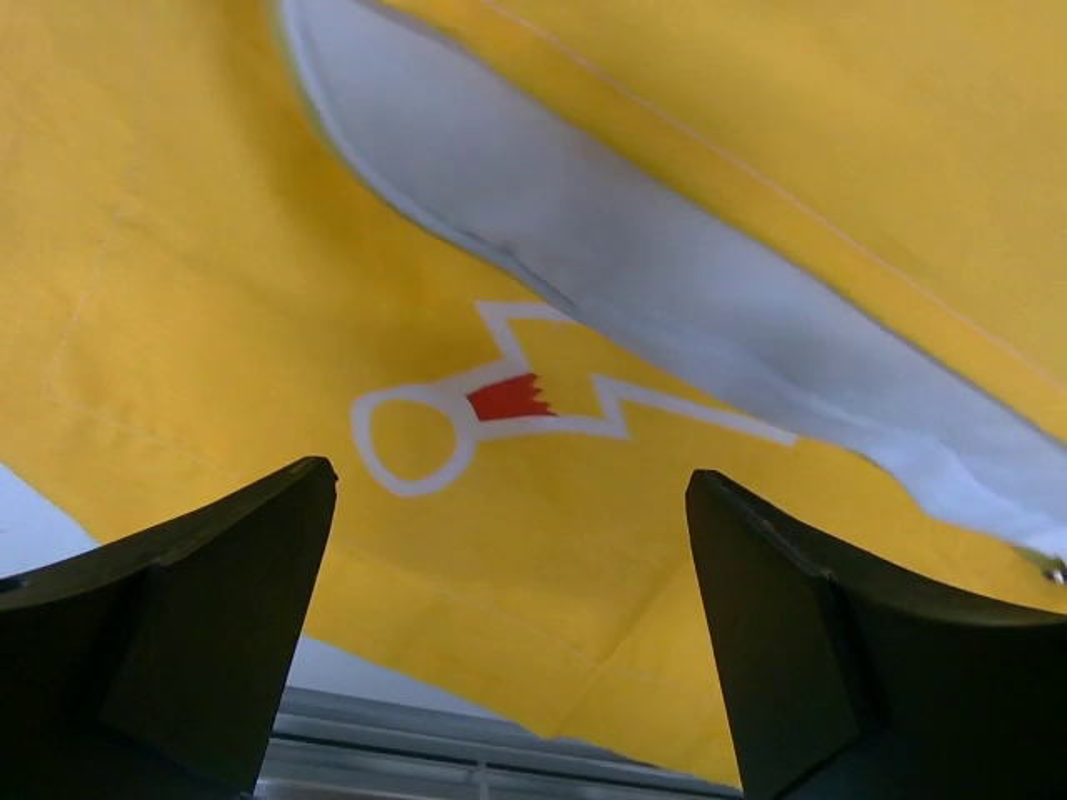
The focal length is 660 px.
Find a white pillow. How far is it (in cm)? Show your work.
Location: (667, 285)
Edge pixels: (627, 349), (714, 217)
Span in pixels = √((714 − 627)² + (349 − 217)²) = 158 px
Real span ≈ 4.9 cm
Distance = focal length × real span / span in pixels = 660 × 4.9 / 158 = 20.5 cm
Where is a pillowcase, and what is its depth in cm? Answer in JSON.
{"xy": [217, 299], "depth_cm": 19.3}
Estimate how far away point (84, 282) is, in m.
0.185
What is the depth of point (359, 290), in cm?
19.8
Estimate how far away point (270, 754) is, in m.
0.252
